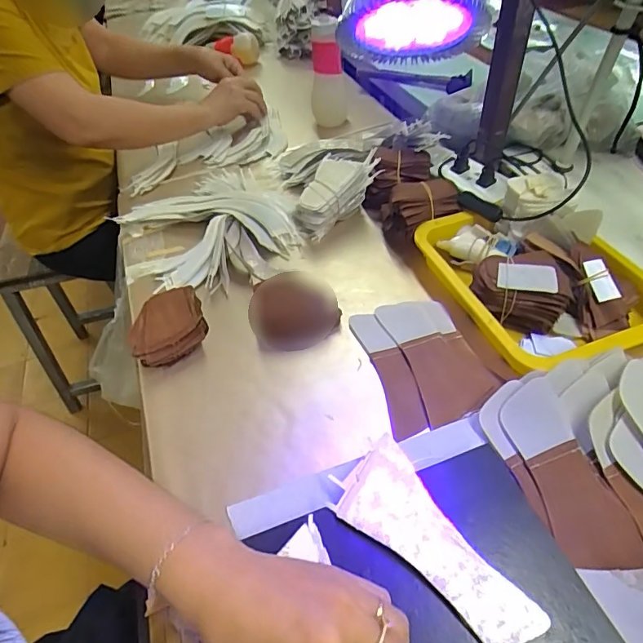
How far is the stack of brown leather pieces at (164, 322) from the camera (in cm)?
53.0
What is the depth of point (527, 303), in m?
0.47
